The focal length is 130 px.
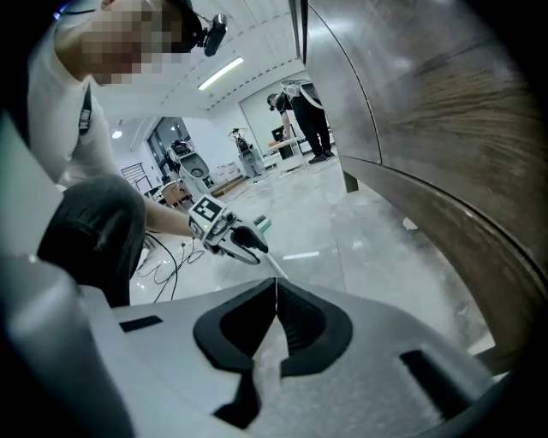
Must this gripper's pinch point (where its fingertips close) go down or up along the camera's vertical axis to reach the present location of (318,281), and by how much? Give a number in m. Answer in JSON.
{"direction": "down", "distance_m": 0.124}

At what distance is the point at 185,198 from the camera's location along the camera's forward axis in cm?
240.4

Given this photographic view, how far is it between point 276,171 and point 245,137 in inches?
102.81

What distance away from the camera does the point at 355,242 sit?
368 mm

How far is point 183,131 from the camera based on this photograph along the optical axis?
469.9cm

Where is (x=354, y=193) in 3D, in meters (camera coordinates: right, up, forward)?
(0.427, 0.115, 0.626)

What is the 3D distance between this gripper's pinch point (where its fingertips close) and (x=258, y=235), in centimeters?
21.8

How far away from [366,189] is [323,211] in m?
0.288

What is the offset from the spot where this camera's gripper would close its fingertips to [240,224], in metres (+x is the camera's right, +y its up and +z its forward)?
(-0.083, 0.029, 0.219)

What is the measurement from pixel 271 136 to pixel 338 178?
13.274 feet

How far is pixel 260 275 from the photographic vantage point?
410 mm

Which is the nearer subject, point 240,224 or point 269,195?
point 240,224

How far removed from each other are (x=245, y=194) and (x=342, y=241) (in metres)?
1.611

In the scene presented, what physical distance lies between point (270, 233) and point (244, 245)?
0.268 m

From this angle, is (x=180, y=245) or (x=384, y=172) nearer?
(x=384, y=172)

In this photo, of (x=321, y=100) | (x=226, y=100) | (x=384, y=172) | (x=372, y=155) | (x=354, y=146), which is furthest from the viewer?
(x=226, y=100)

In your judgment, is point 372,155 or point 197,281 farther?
point 197,281

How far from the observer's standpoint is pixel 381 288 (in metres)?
0.220

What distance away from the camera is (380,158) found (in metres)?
0.241

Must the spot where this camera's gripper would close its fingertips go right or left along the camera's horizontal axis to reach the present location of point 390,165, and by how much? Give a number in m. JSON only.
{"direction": "right", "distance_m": 0.250}

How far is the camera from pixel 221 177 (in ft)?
14.257

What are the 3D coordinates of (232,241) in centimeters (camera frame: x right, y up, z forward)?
(-9.9, -6.2, 28.9)

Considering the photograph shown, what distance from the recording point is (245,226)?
327 mm

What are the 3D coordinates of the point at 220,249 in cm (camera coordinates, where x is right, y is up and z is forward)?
(-14.0, -8.8, 31.1)

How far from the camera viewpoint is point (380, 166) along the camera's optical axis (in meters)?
0.251

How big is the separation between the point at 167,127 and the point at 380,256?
856.0 cm

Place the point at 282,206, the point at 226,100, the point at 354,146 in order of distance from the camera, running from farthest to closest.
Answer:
1. the point at 226,100
2. the point at 282,206
3. the point at 354,146
